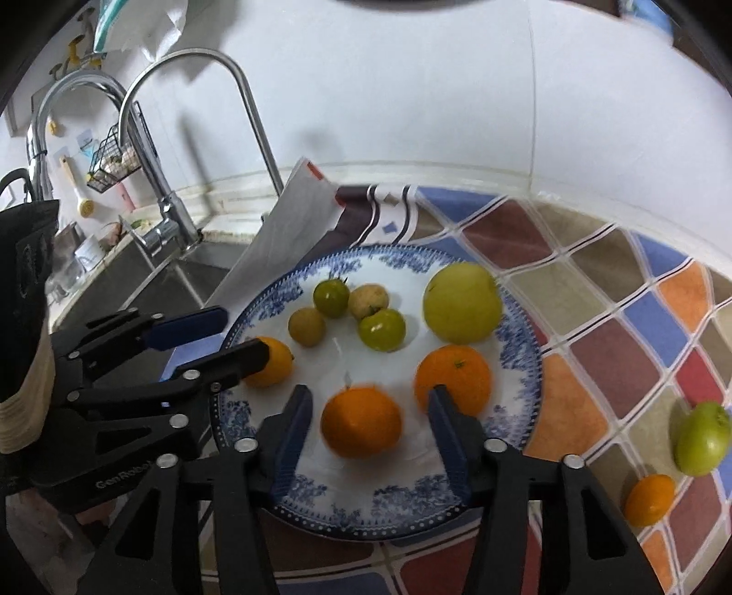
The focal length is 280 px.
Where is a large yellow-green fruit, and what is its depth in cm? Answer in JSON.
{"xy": [461, 302], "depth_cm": 15.1}
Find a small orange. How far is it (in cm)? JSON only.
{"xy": [278, 368], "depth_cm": 16.7}
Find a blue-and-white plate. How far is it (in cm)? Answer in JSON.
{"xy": [397, 492], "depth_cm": 11.8}
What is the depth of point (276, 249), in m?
0.24
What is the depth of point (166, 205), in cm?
34.1
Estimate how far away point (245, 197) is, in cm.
38.7
